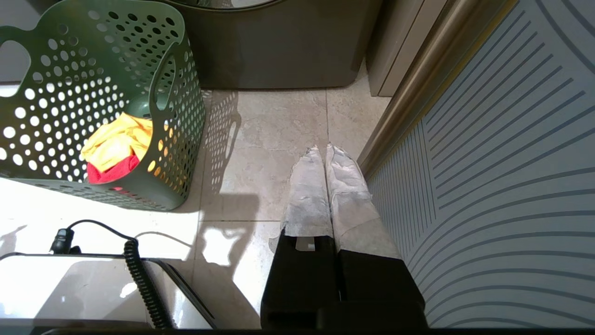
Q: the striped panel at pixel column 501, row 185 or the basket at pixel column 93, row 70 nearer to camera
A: The striped panel, I think.
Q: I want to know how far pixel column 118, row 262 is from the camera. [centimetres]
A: About 47.7 centimetres.
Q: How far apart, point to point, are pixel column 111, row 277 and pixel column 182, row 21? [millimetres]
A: It comes to 479 millimetres.
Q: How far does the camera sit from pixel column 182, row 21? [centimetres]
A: 58.2 centimetres, roughly.
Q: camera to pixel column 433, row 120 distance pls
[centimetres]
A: 34.1 centimetres.
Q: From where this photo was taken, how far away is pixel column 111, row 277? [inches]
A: About 18.5 inches from the camera.
